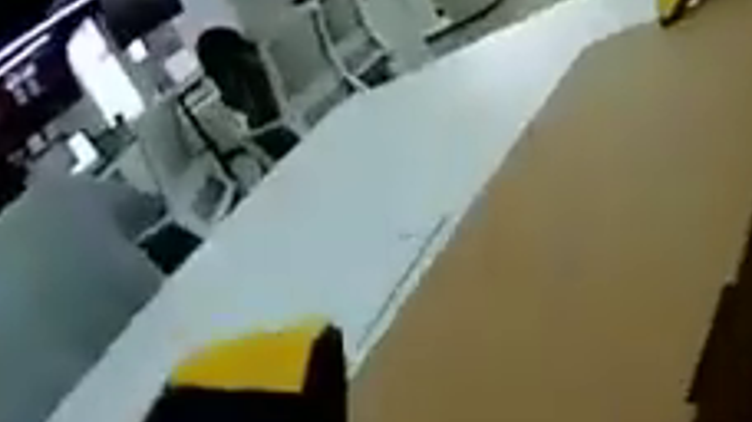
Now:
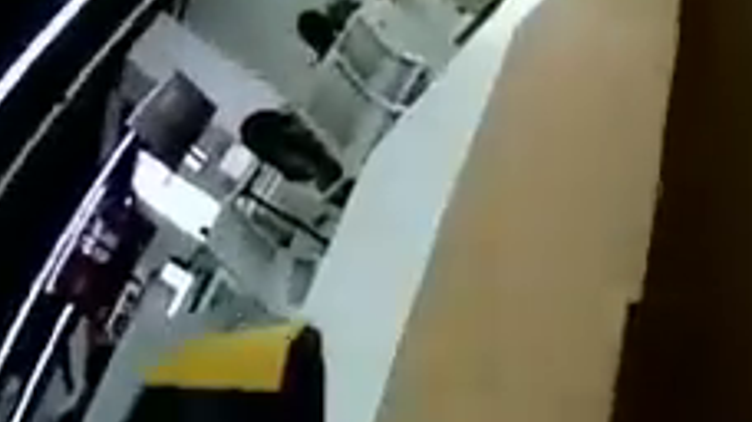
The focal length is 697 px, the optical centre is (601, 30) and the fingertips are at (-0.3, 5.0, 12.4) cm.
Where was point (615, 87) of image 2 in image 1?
[695, 133]
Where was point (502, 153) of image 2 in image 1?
[554, 155]
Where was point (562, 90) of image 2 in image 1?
[630, 121]
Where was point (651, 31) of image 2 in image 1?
[746, 96]
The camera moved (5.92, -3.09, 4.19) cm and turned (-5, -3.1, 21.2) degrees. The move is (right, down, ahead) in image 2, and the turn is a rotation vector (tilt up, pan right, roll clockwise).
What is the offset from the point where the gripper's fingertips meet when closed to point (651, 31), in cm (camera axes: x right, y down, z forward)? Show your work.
Match in image 1: (746, 96)
Lens distortion: small
With the camera's turn undone = (746, 96) rotated by (5, 3.1, -21.2) degrees = (788, -28)
Disparity in x = 788 − 651 = 137 px
Pixels from centre = 788 − 601 = 187 px
Depth = (focal length × move right − pixels from centre × move ahead) / disparity = (697 × 5.92 − 187 × 4.19) / 137 = (4126.24 − 783.53) / 137 = 3342.71 / 137 = 24.4 cm
Right of the camera = (x − centre x) × depth / focal length = (651 − 601) × 24.4 / 697 = 1.8 cm
Down from the camera = (y − centre y) × depth / focal length = (31 − 30) × 24.4 / 697 = 0.0 cm
From the fingertips = (right, down, depth) − fingertips = (1.8, 0.0, 24.4) − (-0.3, 5.0, 12.4) = (2.1, -5.0, 12.0) cm
Would closing now pinch that exact spot? no
